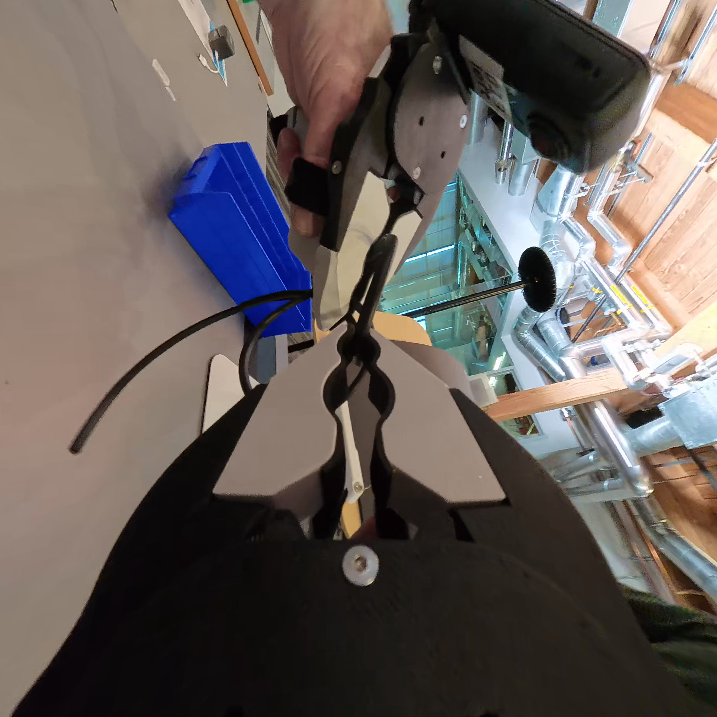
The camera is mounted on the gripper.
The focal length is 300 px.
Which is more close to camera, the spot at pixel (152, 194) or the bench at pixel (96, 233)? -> The bench at pixel (96, 233)
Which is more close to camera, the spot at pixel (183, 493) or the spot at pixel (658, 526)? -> The spot at pixel (183, 493)
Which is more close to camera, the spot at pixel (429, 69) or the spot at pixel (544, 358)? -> The spot at pixel (429, 69)
